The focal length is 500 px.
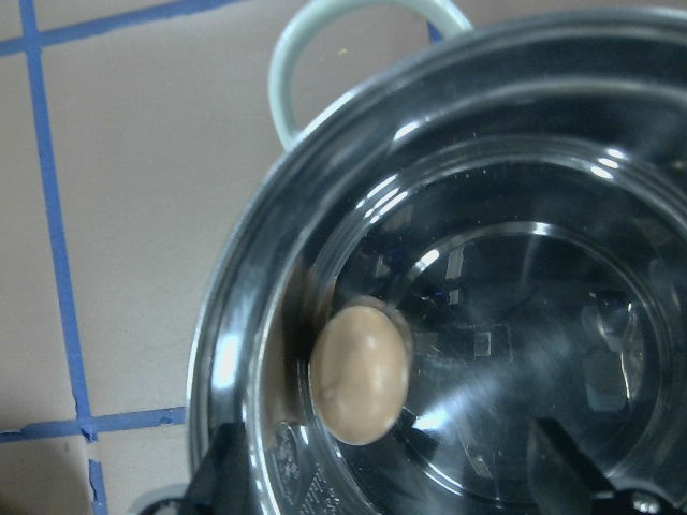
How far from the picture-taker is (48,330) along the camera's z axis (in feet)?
1.006

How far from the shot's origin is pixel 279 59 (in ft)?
0.538

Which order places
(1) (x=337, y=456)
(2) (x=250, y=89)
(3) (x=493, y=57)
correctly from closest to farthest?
1. (3) (x=493, y=57)
2. (1) (x=337, y=456)
3. (2) (x=250, y=89)

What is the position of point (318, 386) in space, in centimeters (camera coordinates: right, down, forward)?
(-1.2, 5.2, 20.4)

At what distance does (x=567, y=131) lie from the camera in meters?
0.185

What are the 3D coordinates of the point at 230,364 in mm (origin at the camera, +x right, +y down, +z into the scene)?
(-37, 33, 157)

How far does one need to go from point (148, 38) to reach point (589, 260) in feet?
0.897

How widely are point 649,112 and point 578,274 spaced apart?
0.283 feet

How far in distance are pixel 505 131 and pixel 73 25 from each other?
27.2 cm

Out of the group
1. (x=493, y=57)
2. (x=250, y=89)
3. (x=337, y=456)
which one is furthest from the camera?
(x=250, y=89)

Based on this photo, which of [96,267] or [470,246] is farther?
[96,267]

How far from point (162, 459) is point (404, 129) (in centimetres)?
24.9

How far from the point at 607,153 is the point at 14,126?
1.086 feet

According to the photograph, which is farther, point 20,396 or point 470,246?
point 20,396

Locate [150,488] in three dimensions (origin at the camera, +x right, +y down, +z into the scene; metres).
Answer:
(-0.118, 0.138, 0.299)

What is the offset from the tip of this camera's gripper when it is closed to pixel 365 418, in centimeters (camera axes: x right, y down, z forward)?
(-0.4, 0.9, 4.7)

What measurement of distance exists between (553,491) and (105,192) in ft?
0.928

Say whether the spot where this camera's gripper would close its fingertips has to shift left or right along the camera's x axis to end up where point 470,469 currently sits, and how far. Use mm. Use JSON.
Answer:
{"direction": "right", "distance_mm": 45}

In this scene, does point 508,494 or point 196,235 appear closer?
point 508,494

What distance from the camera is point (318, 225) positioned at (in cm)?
16.9

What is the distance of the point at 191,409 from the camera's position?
0.514 feet

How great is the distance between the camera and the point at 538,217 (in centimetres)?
22.3

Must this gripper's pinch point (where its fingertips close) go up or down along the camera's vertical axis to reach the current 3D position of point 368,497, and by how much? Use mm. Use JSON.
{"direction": "down", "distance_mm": 48}

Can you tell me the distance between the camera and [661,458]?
21.8 cm

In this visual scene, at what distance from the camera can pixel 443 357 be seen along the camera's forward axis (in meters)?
0.232

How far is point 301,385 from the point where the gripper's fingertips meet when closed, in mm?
52

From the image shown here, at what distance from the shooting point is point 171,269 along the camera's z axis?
0.296m
